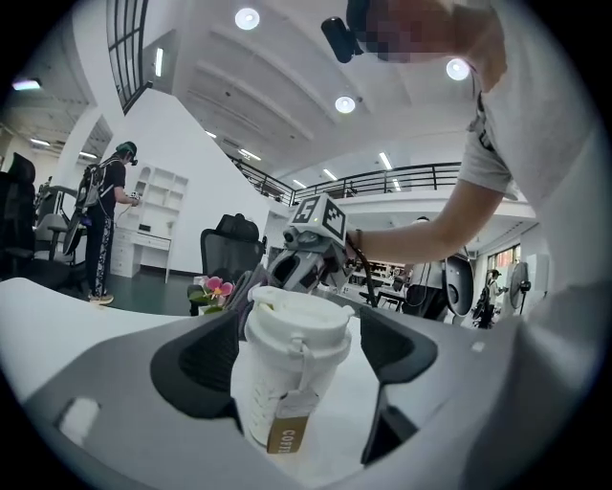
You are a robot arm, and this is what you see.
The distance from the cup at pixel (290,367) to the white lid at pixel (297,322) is 0.03 m.
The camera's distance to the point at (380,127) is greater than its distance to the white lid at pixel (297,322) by 3.88 m.
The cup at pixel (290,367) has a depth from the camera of 0.08 m.
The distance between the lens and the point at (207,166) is 2.49 m.
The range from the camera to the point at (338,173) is 7.17 m.
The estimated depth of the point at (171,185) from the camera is 2.02 m.
